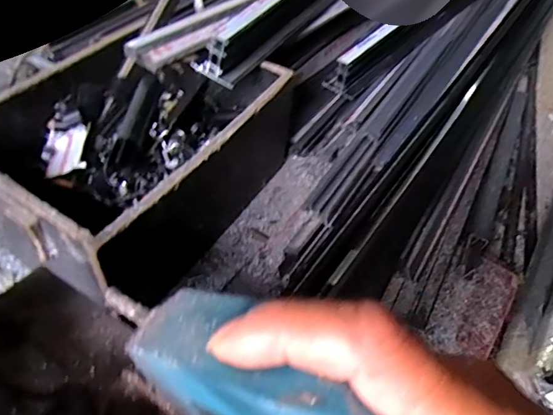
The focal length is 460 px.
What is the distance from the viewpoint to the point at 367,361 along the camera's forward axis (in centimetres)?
12.3

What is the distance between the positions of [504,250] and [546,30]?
0.765m

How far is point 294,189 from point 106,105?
1.093 feet

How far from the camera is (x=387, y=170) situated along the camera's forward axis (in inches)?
28.07

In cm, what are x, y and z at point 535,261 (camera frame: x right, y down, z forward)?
(38.5, 8.1, 70.2)

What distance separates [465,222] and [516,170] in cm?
22.4

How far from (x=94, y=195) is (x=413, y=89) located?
615 mm

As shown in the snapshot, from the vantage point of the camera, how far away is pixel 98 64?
66.8cm

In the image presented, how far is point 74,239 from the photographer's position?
0.456m

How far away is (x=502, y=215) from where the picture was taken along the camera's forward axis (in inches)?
30.66

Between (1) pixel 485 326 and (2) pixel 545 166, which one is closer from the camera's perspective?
(1) pixel 485 326

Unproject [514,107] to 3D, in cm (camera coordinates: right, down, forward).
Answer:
(47.7, -20.2, 94.9)

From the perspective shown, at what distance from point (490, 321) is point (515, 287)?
75mm

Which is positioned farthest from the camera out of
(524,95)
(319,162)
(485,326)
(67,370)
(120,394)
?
(524,95)

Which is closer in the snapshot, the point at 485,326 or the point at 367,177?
the point at 485,326

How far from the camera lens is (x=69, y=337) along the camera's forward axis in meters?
0.313

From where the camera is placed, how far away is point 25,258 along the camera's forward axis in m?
0.646

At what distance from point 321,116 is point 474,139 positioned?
0.919 feet

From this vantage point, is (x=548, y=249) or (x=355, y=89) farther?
(x=355, y=89)

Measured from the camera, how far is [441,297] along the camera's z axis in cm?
64.6

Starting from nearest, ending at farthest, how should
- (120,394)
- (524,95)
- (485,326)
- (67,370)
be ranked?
(120,394), (67,370), (485,326), (524,95)

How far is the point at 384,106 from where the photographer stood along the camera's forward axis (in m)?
0.831

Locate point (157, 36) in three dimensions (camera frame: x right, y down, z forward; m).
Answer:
(-0.181, -0.260, 0.685)
